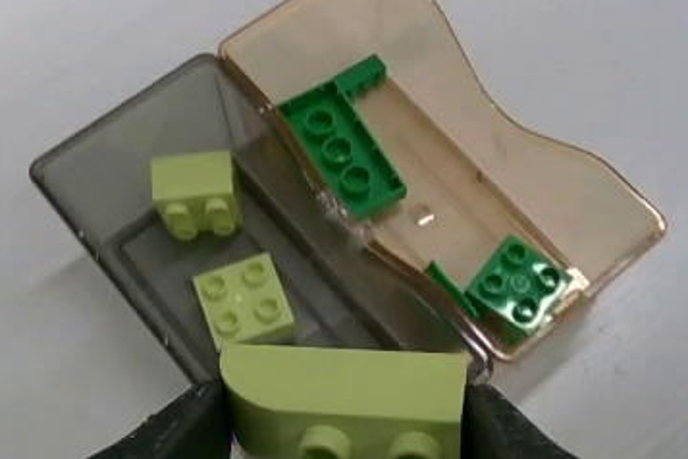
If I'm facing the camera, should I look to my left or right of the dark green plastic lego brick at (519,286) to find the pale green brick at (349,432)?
right

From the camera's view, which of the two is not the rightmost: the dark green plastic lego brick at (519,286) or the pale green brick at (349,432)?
the pale green brick

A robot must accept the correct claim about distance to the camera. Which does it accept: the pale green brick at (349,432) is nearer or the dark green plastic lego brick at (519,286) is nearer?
the pale green brick is nearer

